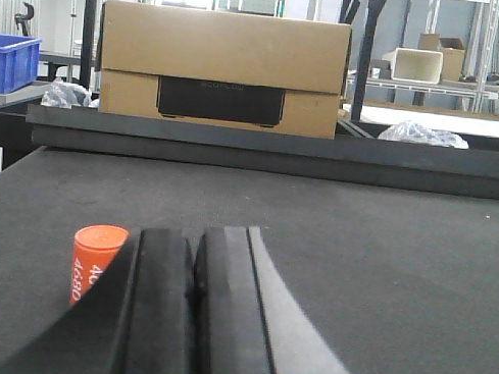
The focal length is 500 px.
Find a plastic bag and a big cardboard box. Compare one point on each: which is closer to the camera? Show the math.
Plastic bag: at (408, 131), depth ≈ 163.3 cm
Big cardboard box: at (175, 63), depth ≈ 93.0 cm
Compare the depths: 93.0 < 163.3
Closer to the camera: big cardboard box
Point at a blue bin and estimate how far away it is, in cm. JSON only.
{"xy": [7, 57], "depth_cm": 154.2}
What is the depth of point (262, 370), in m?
0.071
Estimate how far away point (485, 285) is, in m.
0.559
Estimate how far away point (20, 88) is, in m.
1.710
